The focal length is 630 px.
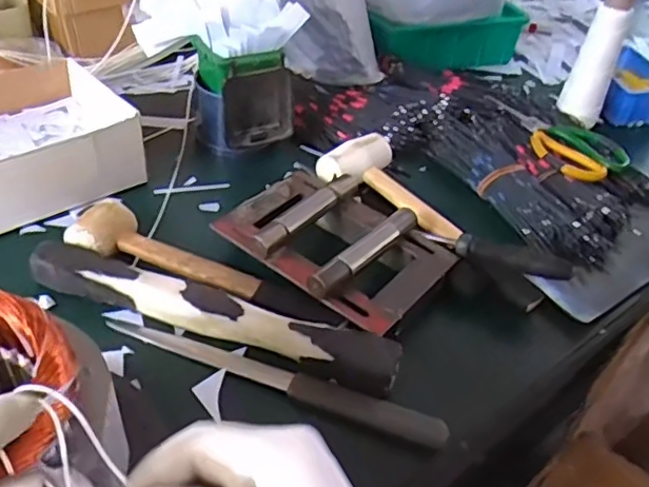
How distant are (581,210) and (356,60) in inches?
13.13

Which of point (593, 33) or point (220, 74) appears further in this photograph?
point (593, 33)

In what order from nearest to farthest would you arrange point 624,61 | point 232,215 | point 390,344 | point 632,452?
point 390,344 → point 232,215 → point 624,61 → point 632,452

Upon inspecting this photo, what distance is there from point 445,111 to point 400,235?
0.27 m

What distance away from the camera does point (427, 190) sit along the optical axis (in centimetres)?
73.7

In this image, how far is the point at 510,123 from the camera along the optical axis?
0.79 meters

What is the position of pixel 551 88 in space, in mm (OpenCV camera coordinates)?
(336, -230, 951)

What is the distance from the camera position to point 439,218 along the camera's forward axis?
63.3 centimetres

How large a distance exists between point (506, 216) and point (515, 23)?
43.4 cm

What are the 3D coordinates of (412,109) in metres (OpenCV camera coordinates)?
(0.110, -0.167, 0.796)

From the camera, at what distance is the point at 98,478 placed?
0.30 meters

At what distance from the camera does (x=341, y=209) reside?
0.62 m

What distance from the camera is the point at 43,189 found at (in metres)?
0.60

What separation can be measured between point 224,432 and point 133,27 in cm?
58.7

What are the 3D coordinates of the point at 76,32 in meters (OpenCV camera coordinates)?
(-0.341, -0.290, 0.862)

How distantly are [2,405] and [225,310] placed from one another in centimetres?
25.4

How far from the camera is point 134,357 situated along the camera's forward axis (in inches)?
19.76

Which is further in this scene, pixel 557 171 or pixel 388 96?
pixel 388 96

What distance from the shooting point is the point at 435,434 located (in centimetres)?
47.0

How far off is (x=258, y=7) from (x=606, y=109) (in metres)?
0.50

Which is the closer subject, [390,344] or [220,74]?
[390,344]

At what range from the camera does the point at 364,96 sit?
2.620ft

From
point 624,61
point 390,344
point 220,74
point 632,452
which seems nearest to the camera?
point 390,344
